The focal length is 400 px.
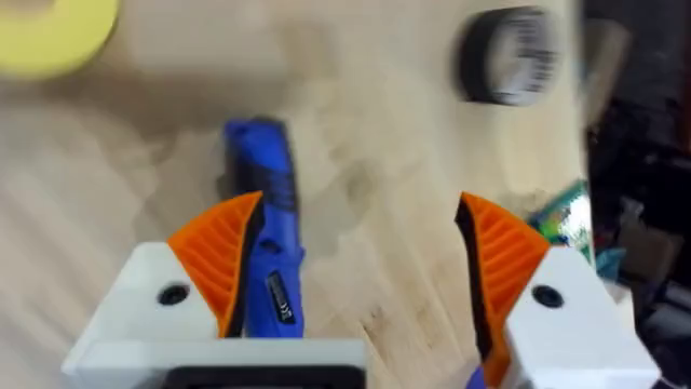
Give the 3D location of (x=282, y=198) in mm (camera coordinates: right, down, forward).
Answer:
(-49, 7, 282)

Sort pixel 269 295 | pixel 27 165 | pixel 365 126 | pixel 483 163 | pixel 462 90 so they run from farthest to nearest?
pixel 483 163 → pixel 462 90 → pixel 365 126 → pixel 269 295 → pixel 27 165

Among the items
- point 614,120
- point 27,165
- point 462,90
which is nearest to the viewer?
point 27,165

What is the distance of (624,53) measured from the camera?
6.711 ft

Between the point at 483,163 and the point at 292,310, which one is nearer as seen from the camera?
the point at 292,310

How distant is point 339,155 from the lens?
0.338 meters

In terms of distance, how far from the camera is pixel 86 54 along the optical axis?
21.9 centimetres

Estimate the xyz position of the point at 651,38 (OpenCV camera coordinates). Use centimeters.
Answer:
(163.3, -81.6, 213.6)

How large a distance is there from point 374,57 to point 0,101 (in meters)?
0.246

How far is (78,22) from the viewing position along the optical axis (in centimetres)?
21.2

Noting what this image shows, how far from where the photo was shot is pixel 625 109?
2.213 metres

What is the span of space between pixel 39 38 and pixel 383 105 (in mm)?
237

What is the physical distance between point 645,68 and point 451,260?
2432 mm

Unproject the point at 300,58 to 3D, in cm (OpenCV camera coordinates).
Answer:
(-3.7, -9.7, 29.5)

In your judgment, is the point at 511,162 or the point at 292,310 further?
the point at 511,162

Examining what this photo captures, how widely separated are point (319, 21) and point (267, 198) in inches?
5.38

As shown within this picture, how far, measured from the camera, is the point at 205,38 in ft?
0.851

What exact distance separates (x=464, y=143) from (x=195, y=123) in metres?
0.262

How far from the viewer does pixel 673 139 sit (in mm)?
2577

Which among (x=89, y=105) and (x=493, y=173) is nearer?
(x=89, y=105)

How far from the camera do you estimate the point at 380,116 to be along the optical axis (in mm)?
347

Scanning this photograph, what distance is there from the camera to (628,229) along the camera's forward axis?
2.052 m

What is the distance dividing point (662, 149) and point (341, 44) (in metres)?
2.585
